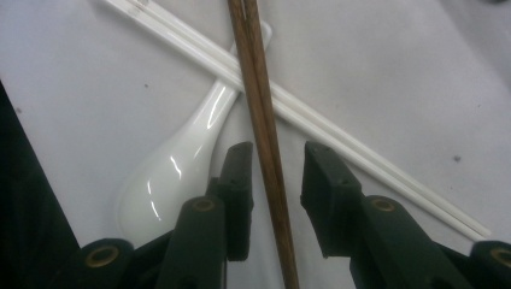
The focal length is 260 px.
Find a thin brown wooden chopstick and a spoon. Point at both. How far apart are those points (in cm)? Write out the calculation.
Thin brown wooden chopstick: at (251, 57), depth ~ 12.8 cm
Spoon: at (168, 181), depth ~ 13.2 cm
Gap across the image ~ 7.4 cm
Depth gap = 13.2 - 12.8 = 0.4 cm
Straight-line distance = sqrt(gap across the image**2 + depth gap**2) = sqrt(7.4**2 + 0.4**2) = 7.4 cm
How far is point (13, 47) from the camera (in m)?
0.146
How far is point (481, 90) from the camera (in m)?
0.144
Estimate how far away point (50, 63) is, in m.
0.145
